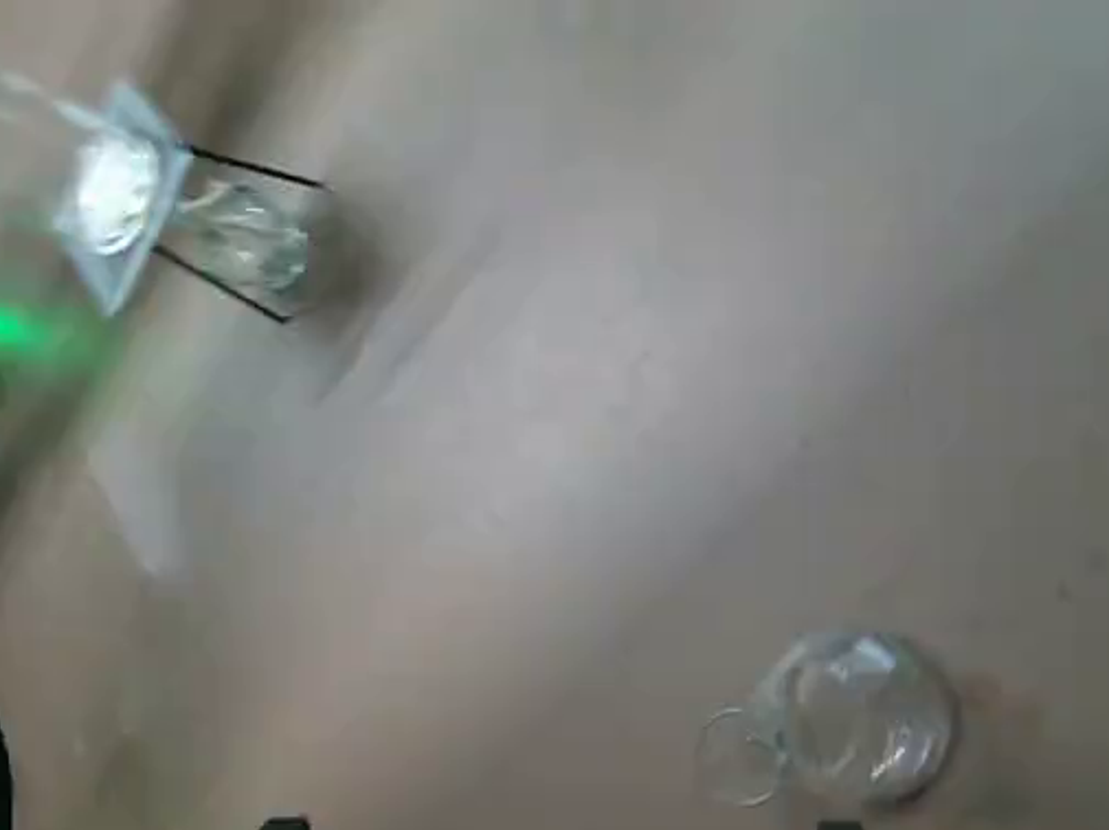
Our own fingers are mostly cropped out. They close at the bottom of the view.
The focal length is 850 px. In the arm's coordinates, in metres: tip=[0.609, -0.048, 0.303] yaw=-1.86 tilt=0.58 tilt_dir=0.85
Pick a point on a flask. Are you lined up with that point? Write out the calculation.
Flask: at (846, 716)
Where the gripper would land: (921, 701)
Gap right in the image ≈ -0.038 m
Gap up in the image ≈ -0.010 m
Image right, in the arm's axes = (cos(yaw), sin(yaw)) = (cos(-1.86), sin(-1.86)) = (-0.285, -0.958)
Image up, in the arm's axes = (-sin(yaw), cos(yaw)) = (0.958, -0.285)
Move = gap right × image right + gap up × image up = -0.038 × (-0.285, -0.958) + (-0.010) × (0.958, -0.285) = (0.001, 0.039) m
Goal = tip + move = (0.609, -0.048) + (0.001, 0.039) = (0.610, -0.009) m
Distance to move = √(0.001² + 0.039²) = 0.039 m
Lined up (within 0.02 m)? 0.039 ≥ 0.02, so no
